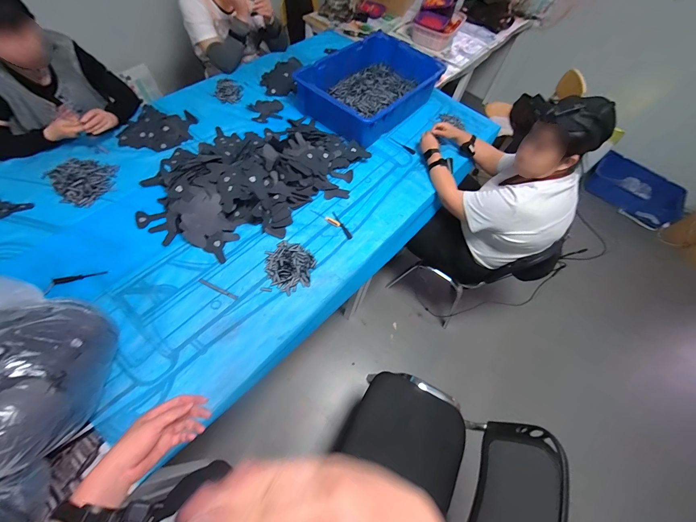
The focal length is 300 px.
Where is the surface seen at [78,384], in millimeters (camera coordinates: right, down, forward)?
(-581, 266, 647)

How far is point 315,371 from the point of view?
1493mm

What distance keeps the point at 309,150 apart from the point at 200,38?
3.315 feet

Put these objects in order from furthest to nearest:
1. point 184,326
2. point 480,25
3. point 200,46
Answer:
point 480,25 > point 200,46 > point 184,326

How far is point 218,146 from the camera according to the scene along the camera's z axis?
1.242m

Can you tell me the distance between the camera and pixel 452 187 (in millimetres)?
1197

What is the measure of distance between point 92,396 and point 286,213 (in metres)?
0.715

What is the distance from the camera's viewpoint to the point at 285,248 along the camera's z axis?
1.002m

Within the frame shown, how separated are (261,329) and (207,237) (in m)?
0.365

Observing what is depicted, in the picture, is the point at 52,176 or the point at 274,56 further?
the point at 274,56

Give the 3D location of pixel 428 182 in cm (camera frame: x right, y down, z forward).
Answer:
(32.4, -31.8, 121.3)

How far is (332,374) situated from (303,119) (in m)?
1.226

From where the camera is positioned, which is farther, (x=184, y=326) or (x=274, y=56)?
(x=274, y=56)

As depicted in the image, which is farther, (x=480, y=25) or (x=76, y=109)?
(x=480, y=25)

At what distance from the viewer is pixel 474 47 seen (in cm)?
185.9

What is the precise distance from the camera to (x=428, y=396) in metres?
1.073

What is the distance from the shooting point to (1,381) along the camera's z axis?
563 mm

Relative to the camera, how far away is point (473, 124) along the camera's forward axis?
1478 millimetres

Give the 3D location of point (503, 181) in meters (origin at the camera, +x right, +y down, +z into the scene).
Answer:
(0.615, -0.313, 1.190)

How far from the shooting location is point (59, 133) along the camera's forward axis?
121.8 cm

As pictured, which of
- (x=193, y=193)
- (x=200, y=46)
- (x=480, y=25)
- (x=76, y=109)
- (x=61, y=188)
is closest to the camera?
(x=193, y=193)

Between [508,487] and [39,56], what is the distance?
7.223 ft

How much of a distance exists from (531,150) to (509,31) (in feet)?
5.558
